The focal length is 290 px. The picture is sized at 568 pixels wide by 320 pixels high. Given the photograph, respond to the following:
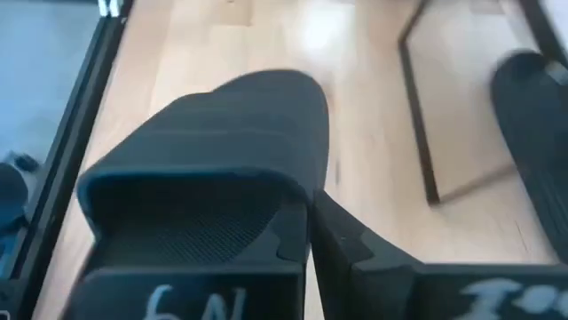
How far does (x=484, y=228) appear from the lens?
253 mm

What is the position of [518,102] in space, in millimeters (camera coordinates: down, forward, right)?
(-54, 268, 222)

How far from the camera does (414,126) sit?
0.290m

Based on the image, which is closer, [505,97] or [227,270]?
[227,270]

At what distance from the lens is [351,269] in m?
0.064

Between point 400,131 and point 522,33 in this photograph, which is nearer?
point 400,131

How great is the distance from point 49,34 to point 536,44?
56.1 cm

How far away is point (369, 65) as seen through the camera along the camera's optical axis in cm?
31.8

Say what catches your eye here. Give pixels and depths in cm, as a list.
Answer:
- black slide [537,133]: 25.7 cm

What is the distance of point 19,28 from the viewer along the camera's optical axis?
0.318 meters

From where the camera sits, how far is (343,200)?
257 millimetres

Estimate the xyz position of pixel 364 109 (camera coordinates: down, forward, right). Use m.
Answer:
(-0.052, 0.295, 0.083)

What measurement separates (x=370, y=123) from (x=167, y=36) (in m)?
0.244

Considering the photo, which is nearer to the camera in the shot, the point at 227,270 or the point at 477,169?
the point at 227,270

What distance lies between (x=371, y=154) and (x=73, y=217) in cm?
27.1

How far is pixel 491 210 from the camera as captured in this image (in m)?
0.260

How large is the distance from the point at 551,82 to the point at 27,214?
18.87 inches

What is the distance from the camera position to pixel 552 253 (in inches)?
9.70
